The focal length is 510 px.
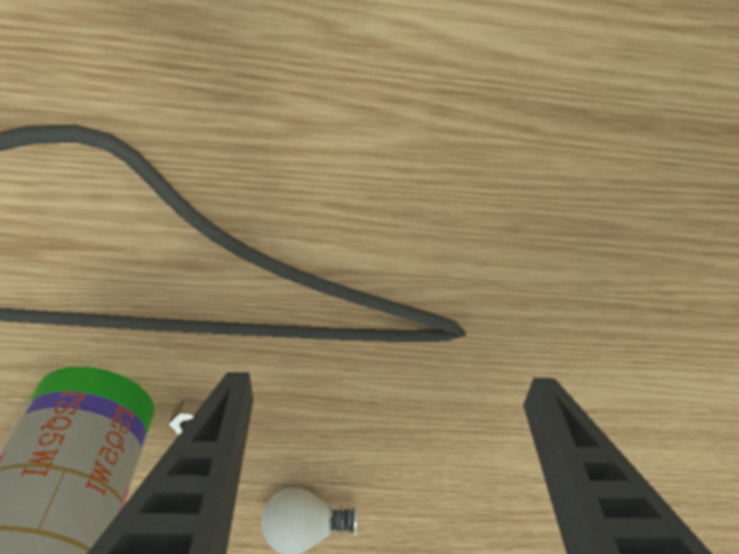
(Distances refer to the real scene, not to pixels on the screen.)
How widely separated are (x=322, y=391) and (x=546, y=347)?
4.42 inches

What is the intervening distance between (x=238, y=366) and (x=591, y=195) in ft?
0.564

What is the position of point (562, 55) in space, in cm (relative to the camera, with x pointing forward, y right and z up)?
(16.1, 6.0, 6.9)

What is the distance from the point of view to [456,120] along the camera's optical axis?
173 mm

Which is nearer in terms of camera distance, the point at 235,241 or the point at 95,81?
the point at 95,81

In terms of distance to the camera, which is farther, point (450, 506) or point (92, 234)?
point (450, 506)

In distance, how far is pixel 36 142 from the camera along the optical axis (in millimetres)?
165

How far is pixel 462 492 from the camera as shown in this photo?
0.332 m

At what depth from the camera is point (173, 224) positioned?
0.194 meters

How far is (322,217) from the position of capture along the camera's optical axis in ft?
0.638

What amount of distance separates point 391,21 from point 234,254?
9.9 cm

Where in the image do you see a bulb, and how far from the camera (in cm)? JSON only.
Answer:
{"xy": [302, 520], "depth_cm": 29.3}

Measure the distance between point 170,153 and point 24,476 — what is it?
0.460ft

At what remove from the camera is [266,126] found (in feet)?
0.562

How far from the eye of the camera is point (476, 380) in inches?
10.23

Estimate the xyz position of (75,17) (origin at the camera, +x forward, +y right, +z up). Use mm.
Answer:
(148, -85, 75)

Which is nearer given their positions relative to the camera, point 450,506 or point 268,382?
point 268,382

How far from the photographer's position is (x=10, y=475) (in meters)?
0.198
